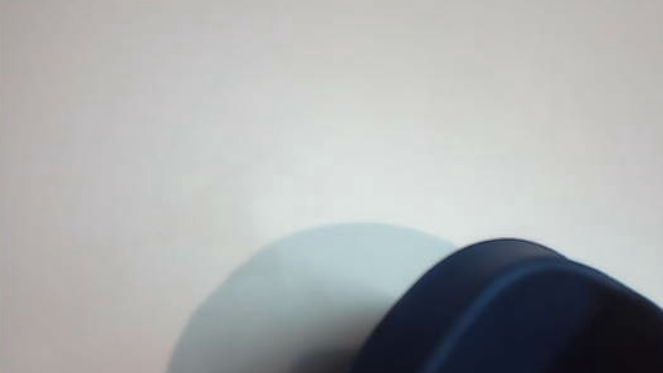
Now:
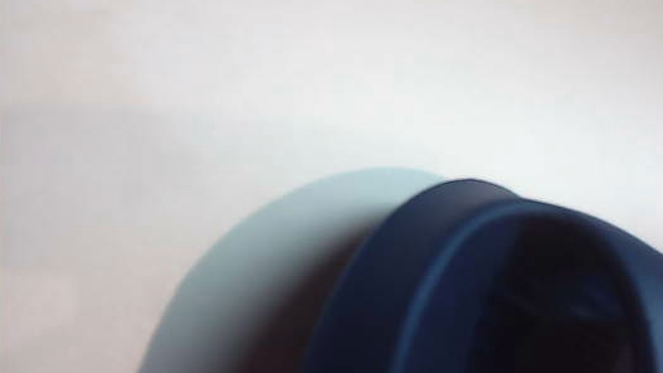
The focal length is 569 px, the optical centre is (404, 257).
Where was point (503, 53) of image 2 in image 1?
[540, 232]
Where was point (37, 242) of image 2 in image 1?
[159, 303]
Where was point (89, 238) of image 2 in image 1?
[191, 308]
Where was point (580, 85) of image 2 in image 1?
[621, 267]
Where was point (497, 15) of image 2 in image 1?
[536, 204]
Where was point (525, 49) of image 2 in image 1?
[562, 232]
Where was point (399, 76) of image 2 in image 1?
[441, 237]
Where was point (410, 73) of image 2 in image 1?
[451, 236]
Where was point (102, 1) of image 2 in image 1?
[237, 169]
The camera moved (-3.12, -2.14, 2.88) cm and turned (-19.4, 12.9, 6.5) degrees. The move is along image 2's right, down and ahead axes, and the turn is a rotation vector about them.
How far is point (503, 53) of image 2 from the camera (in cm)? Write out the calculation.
Same point in image 1: (540, 232)
Lens distortion: small
Without the rotation = (540, 232) rotated by (19.4, -12.9, -6.5) degrees = (399, 22)
Parallax in x = 399 - 503 = -104 px
Pixels from centre = 399 - 404 = -5 px
Depth = (focal length × move right - pixels from centre × move ahead) / parallax = (569 × (-3.12) - (-5) × 2.88) / (-104) = (-1775.28 - (-14.4)) / (-104) = -1760.88 / (-104) = 16.9 cm
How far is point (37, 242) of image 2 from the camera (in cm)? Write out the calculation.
Same point in image 1: (159, 303)
Lens distortion: small
Without the rotation = (159, 303) rotated by (19.4, -12.9, -6.5) degrees = (-25, 140)
Parallax in y = 140 - 242 = -102 px
Pixels from centre = 140 - 257 = -117 px
Depth = (focal length × move down - pixels from centre × move ahead) / parallax = (569 × (-2.14) - (-117) × 2.88) / (-102) = (-1217.66 - (-336.96)) / (-102) = -880.7 / (-102) = 8.6 cm
